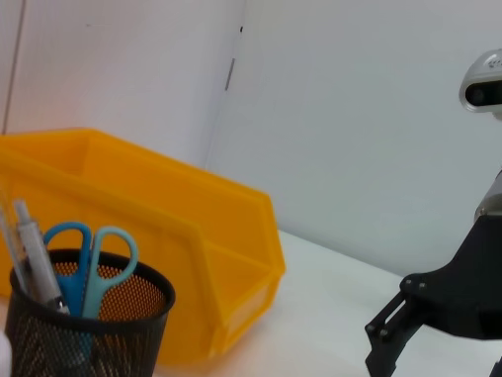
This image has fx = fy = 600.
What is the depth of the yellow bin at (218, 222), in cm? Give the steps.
True size ≈ 23.5 cm
Edges: (77, 129), (253, 322)
Size in pixels = sqrt((253 - 77)^2 + (322 - 129)^2) = 261 px
Depth = focal length * true size / size in pixels = 600 * 23.5 / 261 = 54.0 cm
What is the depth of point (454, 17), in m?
0.740
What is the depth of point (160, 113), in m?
0.687
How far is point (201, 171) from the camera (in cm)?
52.7
